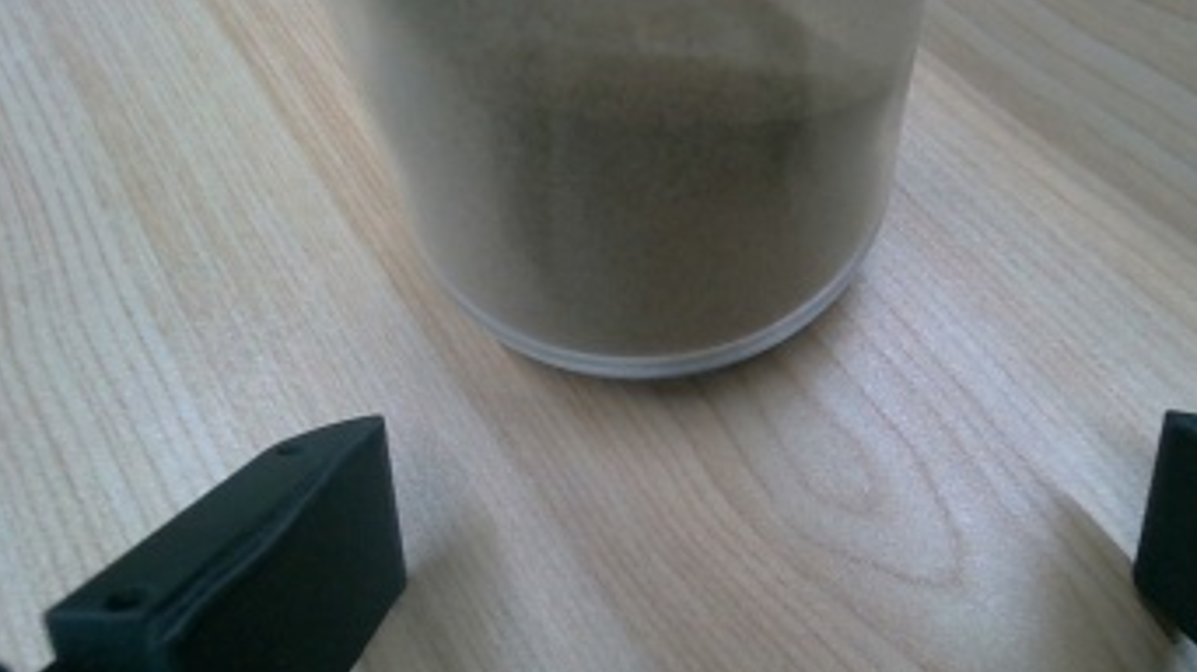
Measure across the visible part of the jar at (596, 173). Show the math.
True size ≈ 7.9 cm
Endpoints: (400, 173), (890, 173)
Size in pixels = 890 − 400 = 490 px
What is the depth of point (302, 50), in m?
0.19
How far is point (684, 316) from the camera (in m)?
0.12
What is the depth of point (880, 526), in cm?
12.9
